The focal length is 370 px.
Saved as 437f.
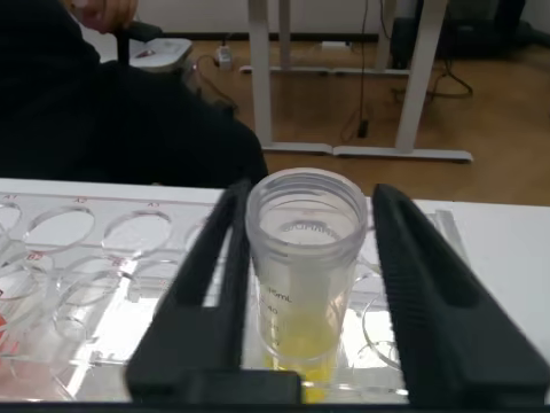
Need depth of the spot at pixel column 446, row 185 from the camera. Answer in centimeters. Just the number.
145

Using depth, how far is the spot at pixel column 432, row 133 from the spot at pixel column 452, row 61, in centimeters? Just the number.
103

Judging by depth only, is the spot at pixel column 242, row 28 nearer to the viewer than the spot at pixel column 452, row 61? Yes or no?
No.

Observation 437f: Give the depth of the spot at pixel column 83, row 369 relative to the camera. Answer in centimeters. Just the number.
19

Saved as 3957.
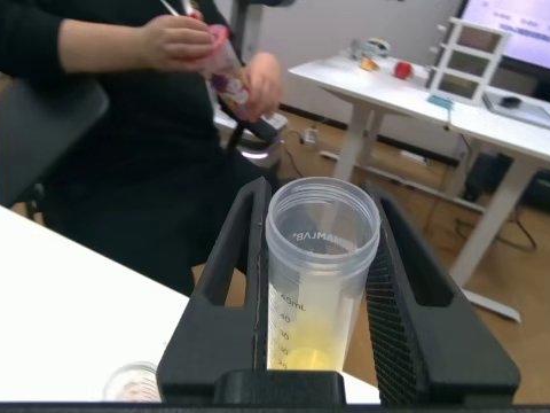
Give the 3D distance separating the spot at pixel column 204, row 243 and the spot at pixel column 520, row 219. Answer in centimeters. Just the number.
230

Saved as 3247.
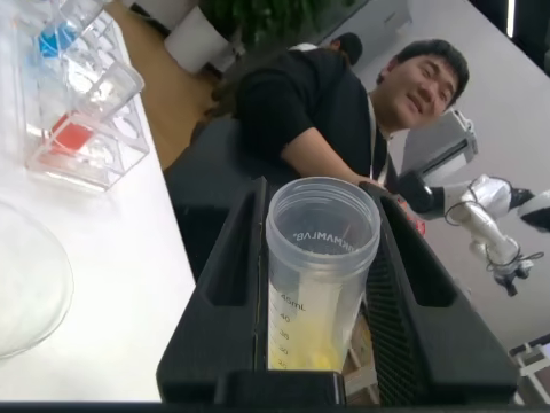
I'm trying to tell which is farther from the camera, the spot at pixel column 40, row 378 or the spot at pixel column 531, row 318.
spot at pixel column 531, row 318

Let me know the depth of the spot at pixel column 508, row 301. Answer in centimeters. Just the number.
251

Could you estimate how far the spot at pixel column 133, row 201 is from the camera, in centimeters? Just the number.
43

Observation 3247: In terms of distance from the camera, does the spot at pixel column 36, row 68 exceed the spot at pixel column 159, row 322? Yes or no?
Yes.

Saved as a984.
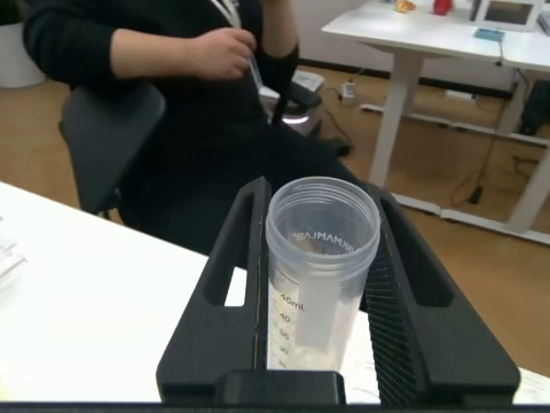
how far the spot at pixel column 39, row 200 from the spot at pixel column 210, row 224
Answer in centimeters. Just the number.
28

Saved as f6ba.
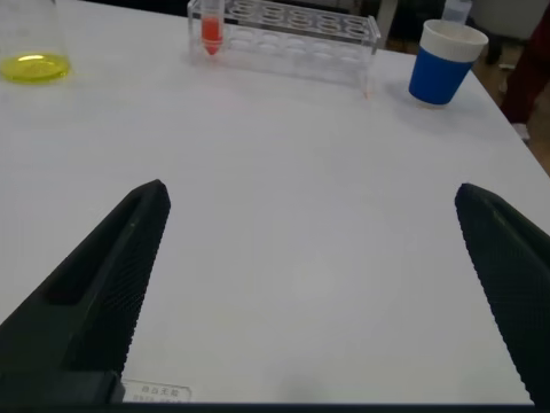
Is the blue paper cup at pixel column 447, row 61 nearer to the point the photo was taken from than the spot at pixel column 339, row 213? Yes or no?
No.

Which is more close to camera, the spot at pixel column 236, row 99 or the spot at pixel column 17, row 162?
spot at pixel column 17, row 162

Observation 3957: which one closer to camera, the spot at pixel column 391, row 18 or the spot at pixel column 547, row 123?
spot at pixel column 547, row 123

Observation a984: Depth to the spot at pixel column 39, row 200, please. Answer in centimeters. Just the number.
54

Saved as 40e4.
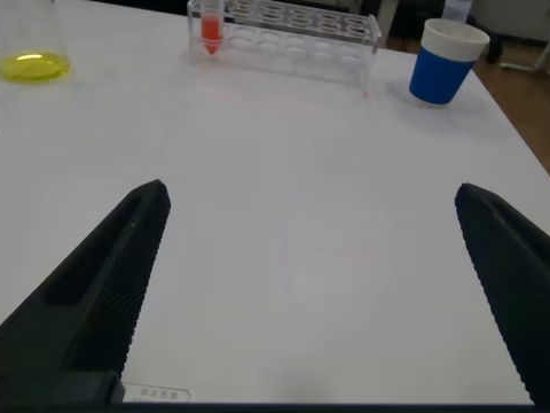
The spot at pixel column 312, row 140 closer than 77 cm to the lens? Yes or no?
Yes.

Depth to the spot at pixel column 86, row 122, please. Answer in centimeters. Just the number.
38

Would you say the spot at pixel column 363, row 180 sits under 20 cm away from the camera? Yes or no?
No.

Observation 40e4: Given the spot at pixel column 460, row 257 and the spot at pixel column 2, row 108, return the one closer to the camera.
spot at pixel column 460, row 257

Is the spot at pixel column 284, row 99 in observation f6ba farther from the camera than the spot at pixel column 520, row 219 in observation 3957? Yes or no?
No.

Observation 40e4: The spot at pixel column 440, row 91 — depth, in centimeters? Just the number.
48

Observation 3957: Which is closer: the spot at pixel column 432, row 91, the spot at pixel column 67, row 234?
spot at pixel column 67, row 234

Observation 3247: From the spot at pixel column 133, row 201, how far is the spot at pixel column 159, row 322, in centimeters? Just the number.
15

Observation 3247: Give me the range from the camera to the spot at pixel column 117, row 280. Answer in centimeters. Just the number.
34

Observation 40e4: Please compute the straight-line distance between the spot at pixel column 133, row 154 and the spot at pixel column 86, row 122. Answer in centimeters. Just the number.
7

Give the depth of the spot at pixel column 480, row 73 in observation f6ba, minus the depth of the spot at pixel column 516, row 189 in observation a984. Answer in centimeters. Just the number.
79

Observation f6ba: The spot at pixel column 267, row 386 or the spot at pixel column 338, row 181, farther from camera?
spot at pixel column 338, row 181

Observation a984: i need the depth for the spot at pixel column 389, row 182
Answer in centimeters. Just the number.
184

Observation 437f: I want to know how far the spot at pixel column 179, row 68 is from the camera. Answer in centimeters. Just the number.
188

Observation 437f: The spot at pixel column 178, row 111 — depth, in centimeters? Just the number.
74

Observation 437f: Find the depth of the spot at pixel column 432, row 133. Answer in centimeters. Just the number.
175

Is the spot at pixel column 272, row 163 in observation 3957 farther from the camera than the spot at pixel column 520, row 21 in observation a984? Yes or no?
Yes.

